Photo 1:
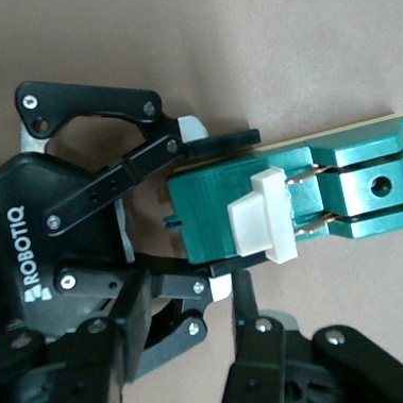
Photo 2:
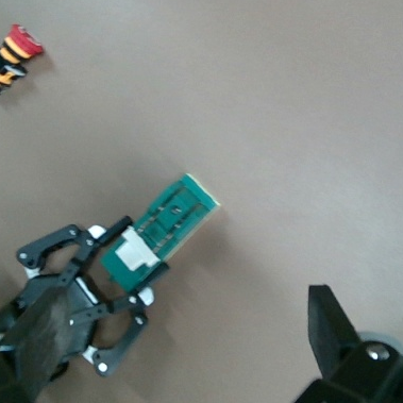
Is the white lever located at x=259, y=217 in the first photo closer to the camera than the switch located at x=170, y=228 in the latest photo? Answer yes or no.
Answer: Yes
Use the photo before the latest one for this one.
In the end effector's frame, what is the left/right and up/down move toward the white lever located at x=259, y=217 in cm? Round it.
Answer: Right: 3 centimetres and up: 3 centimetres
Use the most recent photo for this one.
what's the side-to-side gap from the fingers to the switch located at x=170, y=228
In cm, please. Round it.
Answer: Left: 3 centimetres
